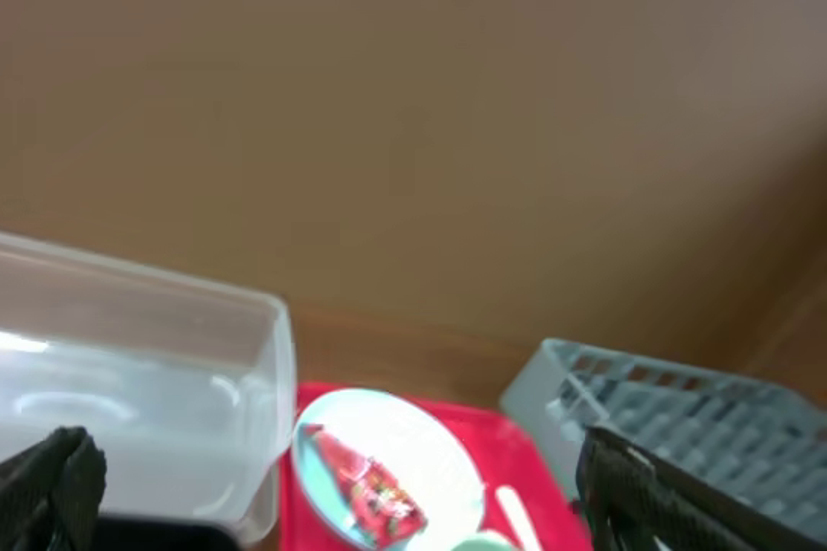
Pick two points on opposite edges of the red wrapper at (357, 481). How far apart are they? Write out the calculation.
Real span ≈ 4.1 cm
Endpoints: (343, 493), (379, 463)
Span in the image = √((379 − 343)² + (493 − 463)²) = 47 px
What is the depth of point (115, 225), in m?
0.59
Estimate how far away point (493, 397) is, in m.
0.64
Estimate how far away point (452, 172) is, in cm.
63.3
